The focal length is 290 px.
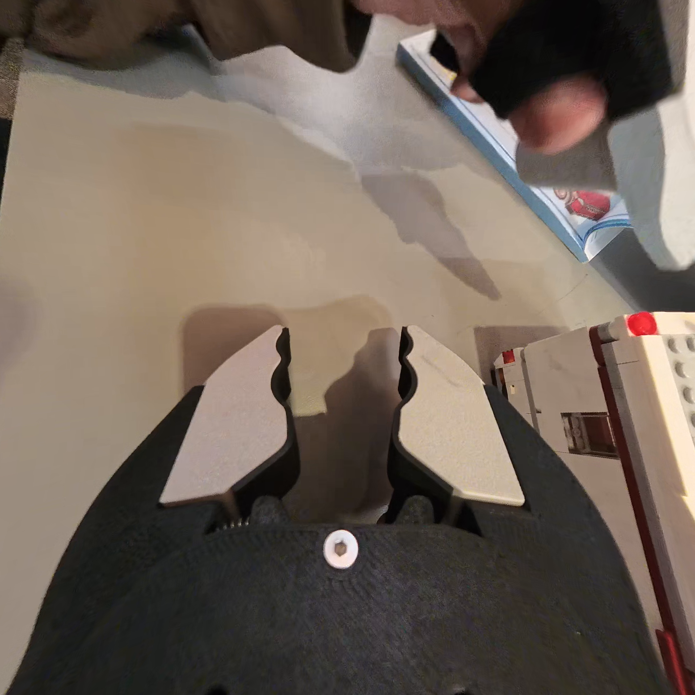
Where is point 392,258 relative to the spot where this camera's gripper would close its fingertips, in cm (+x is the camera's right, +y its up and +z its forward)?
(2.8, 4.3, 2.6)

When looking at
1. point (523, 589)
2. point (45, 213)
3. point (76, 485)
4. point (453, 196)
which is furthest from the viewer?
point (453, 196)

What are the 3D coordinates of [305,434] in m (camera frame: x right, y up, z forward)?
(-0.020, -0.042, 0.140)

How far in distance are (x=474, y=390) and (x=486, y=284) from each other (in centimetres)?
11.2

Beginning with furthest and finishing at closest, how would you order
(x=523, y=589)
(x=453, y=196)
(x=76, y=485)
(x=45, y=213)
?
(x=453, y=196) → (x=45, y=213) → (x=76, y=485) → (x=523, y=589)

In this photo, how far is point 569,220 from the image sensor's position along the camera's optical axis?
192mm

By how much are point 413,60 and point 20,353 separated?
283 millimetres

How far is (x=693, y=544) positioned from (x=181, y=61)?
31.6 centimetres

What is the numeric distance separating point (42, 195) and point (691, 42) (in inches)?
9.42

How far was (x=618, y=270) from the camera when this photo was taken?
199 millimetres

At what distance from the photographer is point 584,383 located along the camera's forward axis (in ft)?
0.369

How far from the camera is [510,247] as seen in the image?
188 millimetres

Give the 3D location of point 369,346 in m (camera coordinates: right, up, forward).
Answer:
(0.011, 0.000, 0.155)

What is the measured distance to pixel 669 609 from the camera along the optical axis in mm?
88

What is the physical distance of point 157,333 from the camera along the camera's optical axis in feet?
0.452

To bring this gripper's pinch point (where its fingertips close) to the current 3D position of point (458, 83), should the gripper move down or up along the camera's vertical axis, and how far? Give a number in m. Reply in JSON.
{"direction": "up", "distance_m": 0.127}

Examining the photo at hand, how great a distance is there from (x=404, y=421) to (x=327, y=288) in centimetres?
9.9

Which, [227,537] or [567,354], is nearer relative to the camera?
[227,537]

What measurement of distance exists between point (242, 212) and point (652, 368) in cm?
18.7

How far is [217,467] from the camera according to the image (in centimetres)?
6.7

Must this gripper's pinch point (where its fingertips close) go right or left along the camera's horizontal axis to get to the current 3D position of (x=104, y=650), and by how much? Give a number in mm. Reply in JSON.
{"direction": "left", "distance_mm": 32}

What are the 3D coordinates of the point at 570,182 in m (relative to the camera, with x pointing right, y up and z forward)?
(0.082, 0.061, 0.107)

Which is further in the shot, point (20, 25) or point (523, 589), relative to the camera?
point (20, 25)

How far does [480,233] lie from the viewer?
0.186 meters

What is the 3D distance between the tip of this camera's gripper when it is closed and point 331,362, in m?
0.019

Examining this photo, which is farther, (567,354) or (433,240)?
(433,240)

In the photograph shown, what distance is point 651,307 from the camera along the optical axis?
0.197 meters
